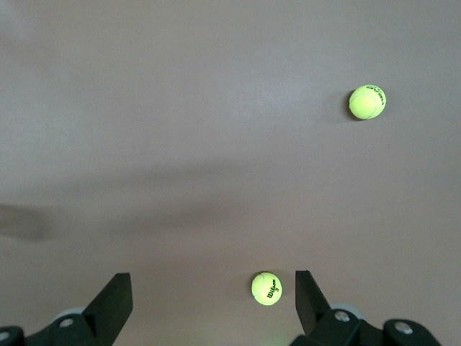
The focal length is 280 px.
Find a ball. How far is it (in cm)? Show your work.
Location: (367, 101)
Edge pixels: (367, 85), (367, 119)
Size in the image = 119 - 85 = 34 px
True size ~ 6.5 cm
Depth = focal length * true size / size in the image = 280 * 6.5 / 34 = 53.5 cm
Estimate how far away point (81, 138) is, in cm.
61.1
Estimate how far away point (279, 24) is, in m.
0.56
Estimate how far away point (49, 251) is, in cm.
65.9
